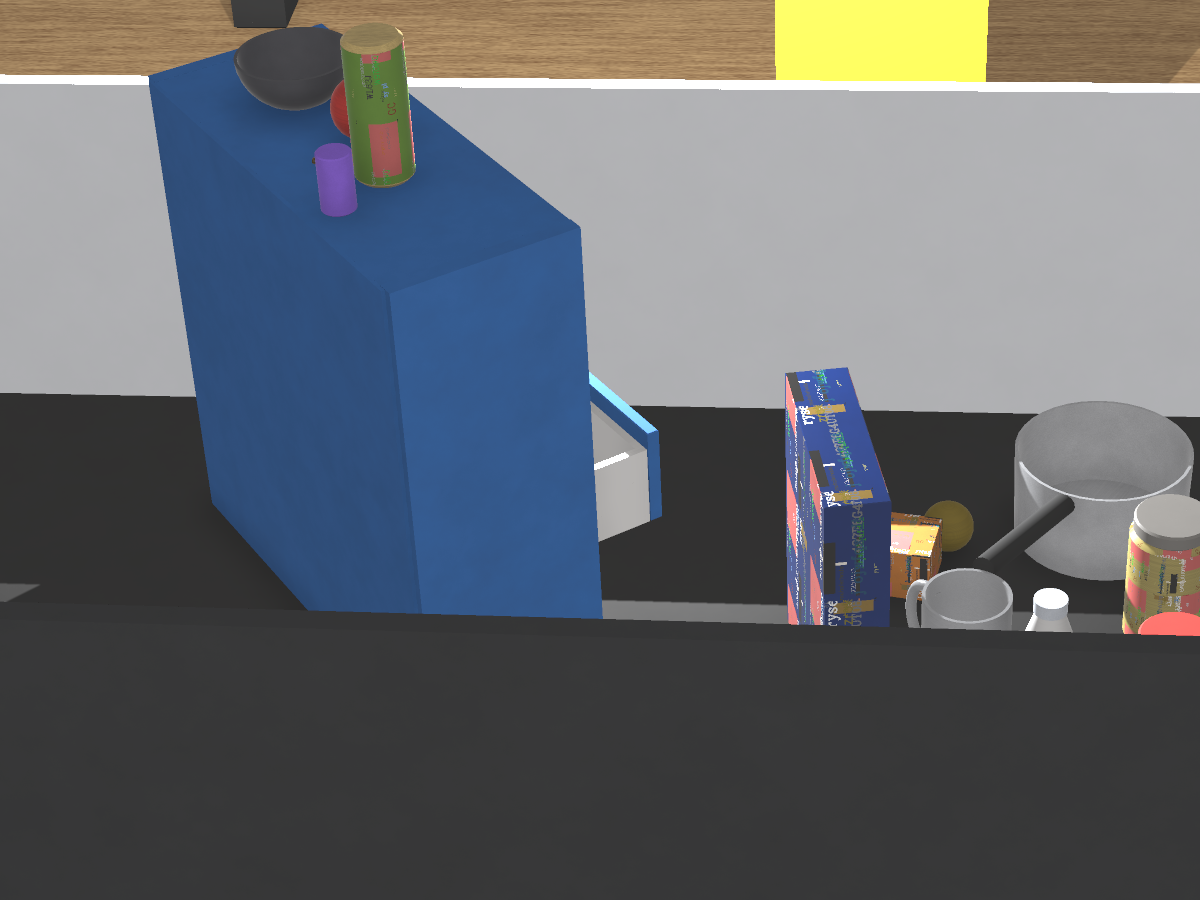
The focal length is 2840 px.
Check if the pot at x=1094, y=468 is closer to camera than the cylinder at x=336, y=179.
nope
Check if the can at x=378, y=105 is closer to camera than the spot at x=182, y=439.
yep
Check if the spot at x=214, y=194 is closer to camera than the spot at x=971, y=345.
yep
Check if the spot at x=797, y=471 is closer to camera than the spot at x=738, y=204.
yep
